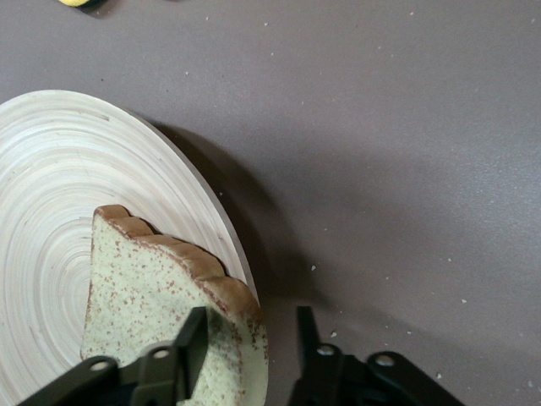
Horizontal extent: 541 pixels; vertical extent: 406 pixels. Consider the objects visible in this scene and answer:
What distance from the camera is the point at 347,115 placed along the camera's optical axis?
18.6 cm

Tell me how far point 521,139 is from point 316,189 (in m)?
0.104

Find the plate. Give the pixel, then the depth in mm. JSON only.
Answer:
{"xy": [51, 186], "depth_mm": 239}

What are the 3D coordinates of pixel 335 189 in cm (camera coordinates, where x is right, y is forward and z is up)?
(3.7, 19.1, 0.9)

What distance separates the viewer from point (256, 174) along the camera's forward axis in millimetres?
208

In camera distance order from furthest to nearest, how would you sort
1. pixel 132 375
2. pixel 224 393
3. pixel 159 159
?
pixel 159 159, pixel 224 393, pixel 132 375

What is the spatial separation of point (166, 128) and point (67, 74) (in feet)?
0.356

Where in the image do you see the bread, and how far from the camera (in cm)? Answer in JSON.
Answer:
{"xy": [144, 288], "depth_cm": 18.3}

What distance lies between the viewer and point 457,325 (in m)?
0.173

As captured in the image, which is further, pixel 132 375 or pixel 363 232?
pixel 363 232

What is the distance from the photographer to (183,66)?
0.223 metres

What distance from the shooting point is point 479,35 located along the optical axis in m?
0.161

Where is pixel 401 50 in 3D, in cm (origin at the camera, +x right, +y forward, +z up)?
(6.9, 17.4, 8.3)

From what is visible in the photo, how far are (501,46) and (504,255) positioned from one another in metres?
0.103

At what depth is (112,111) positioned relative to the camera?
18.8 centimetres

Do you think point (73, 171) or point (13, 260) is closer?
point (73, 171)

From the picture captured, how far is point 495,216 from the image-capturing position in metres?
0.164

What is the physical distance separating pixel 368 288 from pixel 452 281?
0.143ft

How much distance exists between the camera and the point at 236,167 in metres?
0.213
